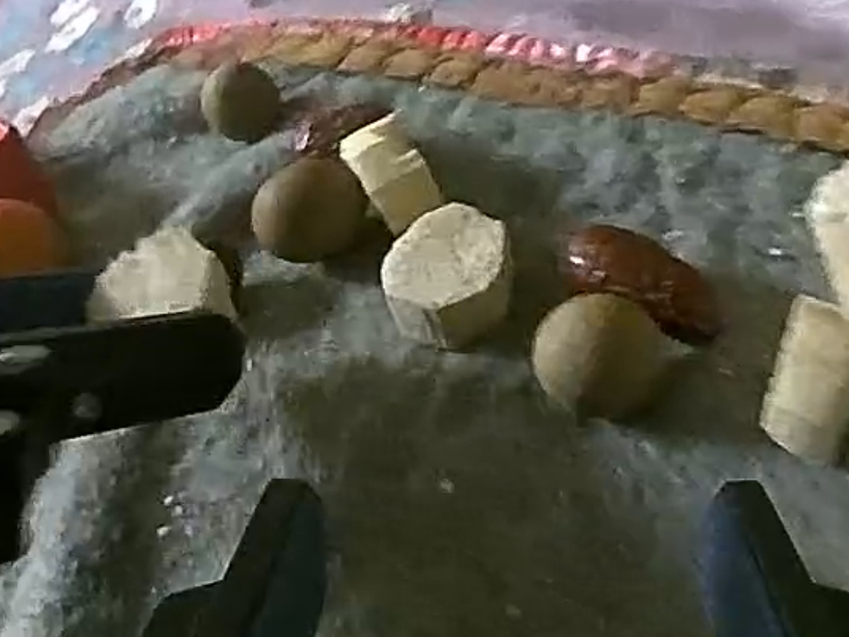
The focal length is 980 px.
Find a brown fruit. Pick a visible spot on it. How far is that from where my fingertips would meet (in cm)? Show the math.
Where the fingertips would meet: at (504, 531), depth ≈ 12.9 cm
Brown fruit: at (601, 349), depth ≈ 16.8 cm
Ahead = object depth - fingertip depth = 16.8 - 12.9 = 3.9 cm
Right of the fingertips ≈ 1.7 cm
Down from the fingertips ≈ -2.1 cm
Distance = √(ahead² + right² + down²) = √(3.9² + 1.7² + (-2.1)²) = 4.7 cm
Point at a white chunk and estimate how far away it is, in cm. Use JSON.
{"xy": [816, 385], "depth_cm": 15.2}
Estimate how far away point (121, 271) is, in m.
0.19
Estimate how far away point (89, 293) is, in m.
0.18
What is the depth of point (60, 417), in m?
0.14
